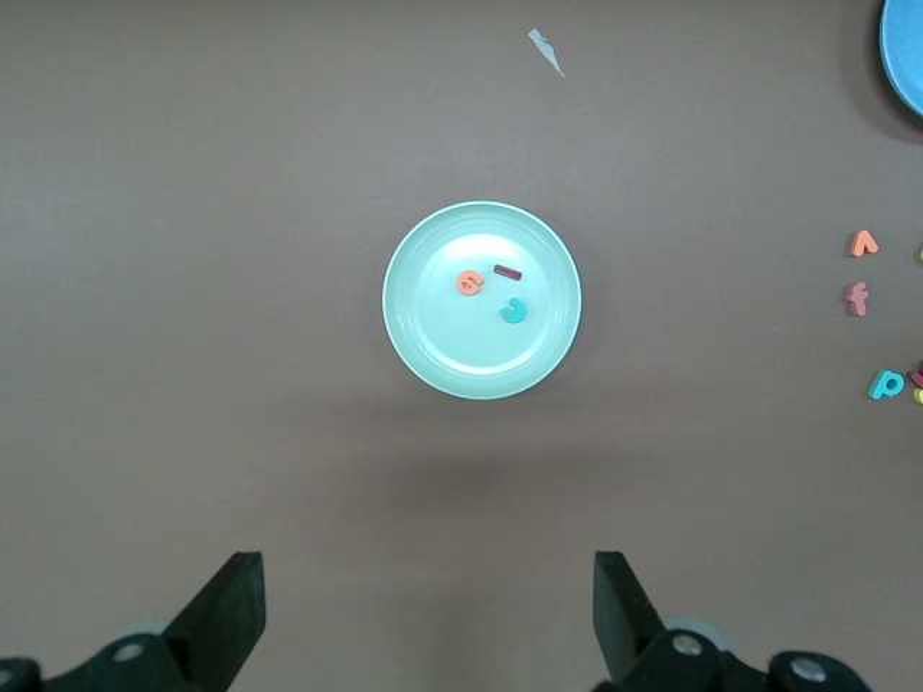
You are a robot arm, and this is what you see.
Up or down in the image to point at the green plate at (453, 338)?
up

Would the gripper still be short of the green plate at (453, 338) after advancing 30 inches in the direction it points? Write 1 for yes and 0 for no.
0

